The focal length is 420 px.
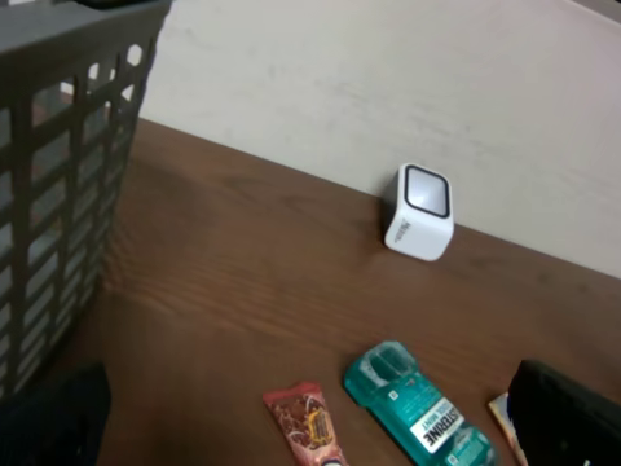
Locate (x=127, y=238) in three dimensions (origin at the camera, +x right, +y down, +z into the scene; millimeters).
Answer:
(-191, 6, 435)

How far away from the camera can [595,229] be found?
75.0cm

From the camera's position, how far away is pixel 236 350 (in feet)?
1.24

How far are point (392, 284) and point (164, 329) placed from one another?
0.29 metres

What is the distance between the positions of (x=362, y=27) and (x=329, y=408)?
1.575 feet

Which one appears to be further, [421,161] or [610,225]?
[610,225]

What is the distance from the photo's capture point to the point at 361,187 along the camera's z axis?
2.323 ft

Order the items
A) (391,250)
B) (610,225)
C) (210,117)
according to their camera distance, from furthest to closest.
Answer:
(610,225), (210,117), (391,250)

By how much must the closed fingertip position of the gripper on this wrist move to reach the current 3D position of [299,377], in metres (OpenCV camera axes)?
(-0.008, 0.096, 0.283)

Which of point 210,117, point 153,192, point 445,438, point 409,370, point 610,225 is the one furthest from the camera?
point 610,225

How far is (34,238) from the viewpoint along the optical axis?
0.17 m

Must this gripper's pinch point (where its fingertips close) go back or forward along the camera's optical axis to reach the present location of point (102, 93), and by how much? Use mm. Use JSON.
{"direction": "forward", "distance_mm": 83}

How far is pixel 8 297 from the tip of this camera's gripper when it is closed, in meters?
0.15

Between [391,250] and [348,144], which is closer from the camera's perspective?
[391,250]

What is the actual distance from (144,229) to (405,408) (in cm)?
31.8

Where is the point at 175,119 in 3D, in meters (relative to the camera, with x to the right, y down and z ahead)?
(-0.209, -0.175, 0.647)

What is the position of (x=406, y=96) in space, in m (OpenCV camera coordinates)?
(0.142, -0.201, 0.621)

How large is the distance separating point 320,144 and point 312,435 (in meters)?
0.46

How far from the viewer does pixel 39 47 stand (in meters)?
0.12

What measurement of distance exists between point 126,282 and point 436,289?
383mm

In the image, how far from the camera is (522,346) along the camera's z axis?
52.9 cm

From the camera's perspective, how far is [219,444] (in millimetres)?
307

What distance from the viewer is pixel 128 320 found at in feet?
1.19

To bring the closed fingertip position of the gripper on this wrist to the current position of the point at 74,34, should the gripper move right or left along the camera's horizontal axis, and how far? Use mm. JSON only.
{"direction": "left", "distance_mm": 75}

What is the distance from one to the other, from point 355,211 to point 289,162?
0.14 meters

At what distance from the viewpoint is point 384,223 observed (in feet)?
2.08

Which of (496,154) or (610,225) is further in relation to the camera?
(610,225)
